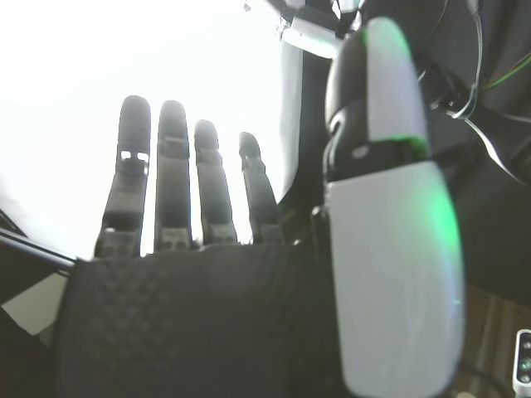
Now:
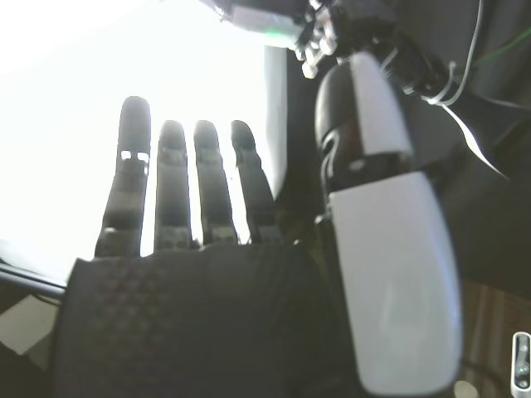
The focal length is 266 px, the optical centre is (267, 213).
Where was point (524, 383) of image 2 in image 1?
[526, 378]
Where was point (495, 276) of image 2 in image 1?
[505, 282]
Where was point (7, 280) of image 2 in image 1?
[28, 252]
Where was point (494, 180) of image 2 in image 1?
[507, 184]
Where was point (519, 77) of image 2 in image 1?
out of view
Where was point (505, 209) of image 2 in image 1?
[518, 214]
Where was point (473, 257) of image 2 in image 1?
[483, 262]
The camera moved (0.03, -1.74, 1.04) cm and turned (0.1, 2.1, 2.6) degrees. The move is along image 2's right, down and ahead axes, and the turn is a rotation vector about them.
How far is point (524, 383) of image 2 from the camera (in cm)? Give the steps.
In image 1: (526, 378)
Lens distortion: too large to triangulate
Depth: about 26.0 cm
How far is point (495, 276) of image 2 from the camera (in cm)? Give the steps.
In image 1: (505, 282)
Lens distortion: too large to triangulate
Depth: about 87.3 cm
